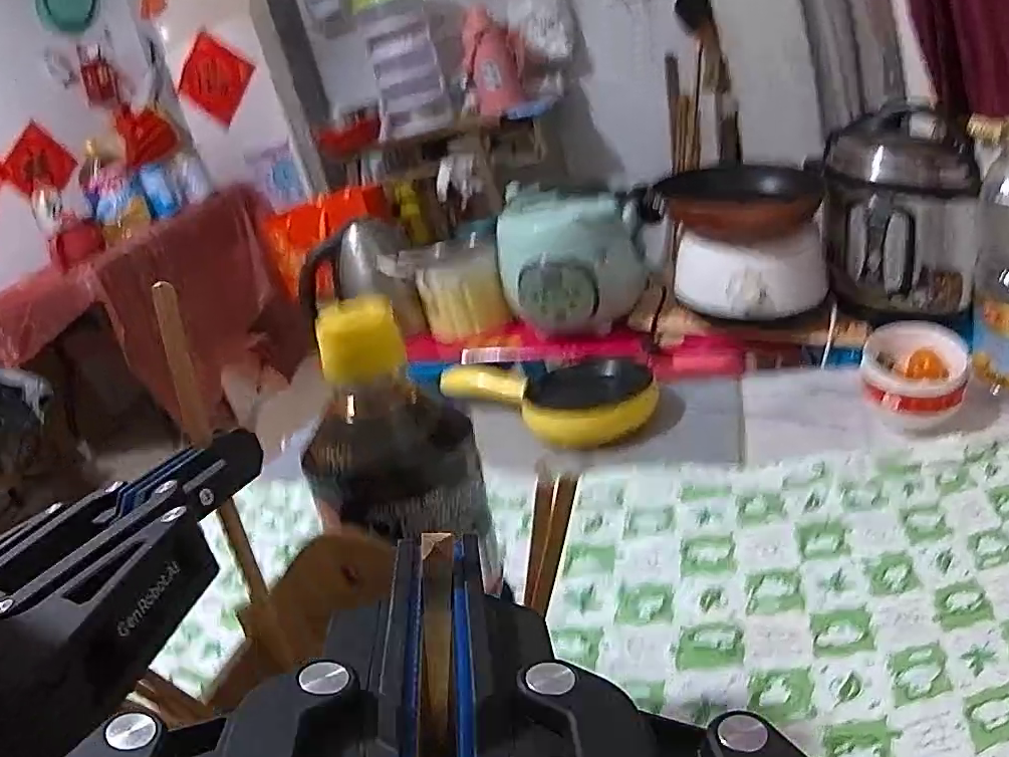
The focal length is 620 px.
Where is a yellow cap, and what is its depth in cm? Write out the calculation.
Position in the image: (356, 335)
Opposite edges: (319, 350), (400, 330)
Span in the image = sqrt((400 - 319)**2 + (350 - 330)**2) = 83 px
Physical span ~ 3.3 cm
Distance = focal length * physical span / span in the image = 620 * 3.3 / 83 = 24.7 cm
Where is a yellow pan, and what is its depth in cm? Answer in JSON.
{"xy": [590, 404], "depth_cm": 63.0}
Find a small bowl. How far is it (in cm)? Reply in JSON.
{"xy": [909, 404], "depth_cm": 45.0}
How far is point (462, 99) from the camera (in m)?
2.014
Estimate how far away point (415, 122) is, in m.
1.999
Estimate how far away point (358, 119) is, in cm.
196.1
